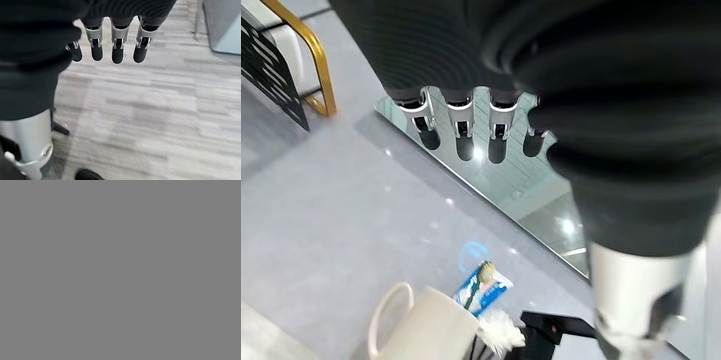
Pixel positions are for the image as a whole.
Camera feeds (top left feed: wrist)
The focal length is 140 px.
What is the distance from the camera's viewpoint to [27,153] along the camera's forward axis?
0.237 feet

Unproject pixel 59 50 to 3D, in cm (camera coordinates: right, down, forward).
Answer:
(-2.7, -1.7, 6.1)

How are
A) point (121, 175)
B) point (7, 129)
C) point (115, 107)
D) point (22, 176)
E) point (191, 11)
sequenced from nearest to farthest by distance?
point (7, 129)
point (22, 176)
point (121, 175)
point (115, 107)
point (191, 11)

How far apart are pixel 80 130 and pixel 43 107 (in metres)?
0.622

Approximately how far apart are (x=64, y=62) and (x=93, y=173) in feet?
2.000

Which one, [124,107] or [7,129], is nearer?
[7,129]

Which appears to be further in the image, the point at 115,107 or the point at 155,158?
the point at 115,107

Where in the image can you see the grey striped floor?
(173, 126)

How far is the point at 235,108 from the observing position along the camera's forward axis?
676 mm

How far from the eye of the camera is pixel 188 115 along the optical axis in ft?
2.194

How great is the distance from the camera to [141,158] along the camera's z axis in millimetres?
590

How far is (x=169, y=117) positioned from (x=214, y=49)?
18.20 inches

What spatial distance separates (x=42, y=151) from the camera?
7.8 centimetres

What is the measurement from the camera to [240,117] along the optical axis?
656 millimetres

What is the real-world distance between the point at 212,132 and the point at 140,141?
0.293 meters

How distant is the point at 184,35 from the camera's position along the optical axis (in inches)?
35.14

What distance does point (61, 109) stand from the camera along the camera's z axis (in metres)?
0.694

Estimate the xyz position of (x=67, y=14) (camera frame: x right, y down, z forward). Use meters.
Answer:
(-0.021, -0.030, 0.057)
